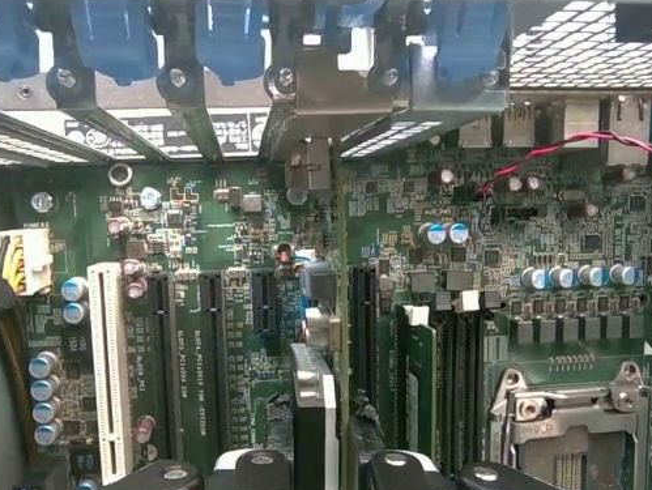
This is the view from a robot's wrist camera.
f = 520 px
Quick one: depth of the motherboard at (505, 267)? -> 8.9 inches
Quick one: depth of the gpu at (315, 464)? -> 5.8 inches
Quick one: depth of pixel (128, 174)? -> 7.8 inches
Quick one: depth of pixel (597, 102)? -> 7.8 inches
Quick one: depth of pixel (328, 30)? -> 3.8 inches
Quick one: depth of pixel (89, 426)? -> 8.0 inches
